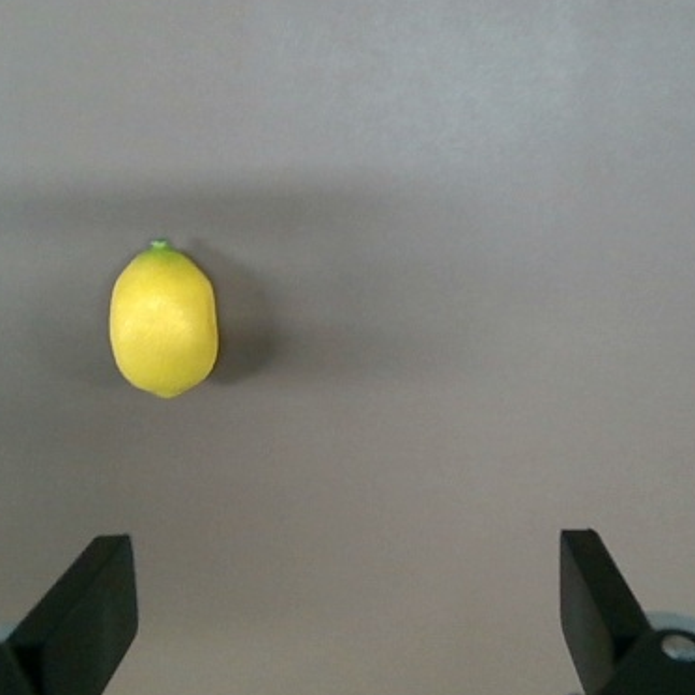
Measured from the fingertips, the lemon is 27.0 cm away.
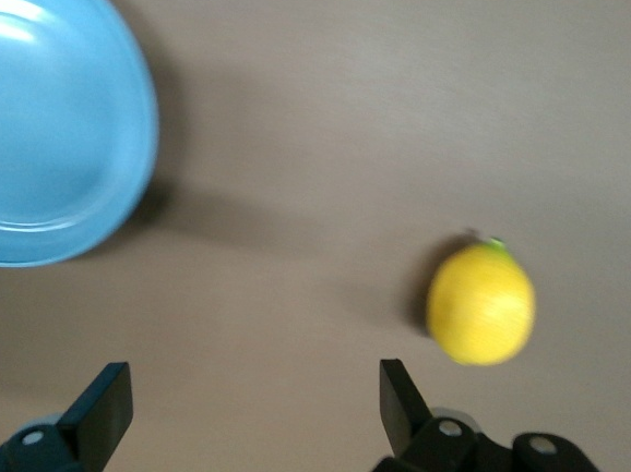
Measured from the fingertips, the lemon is 17.3 cm away.
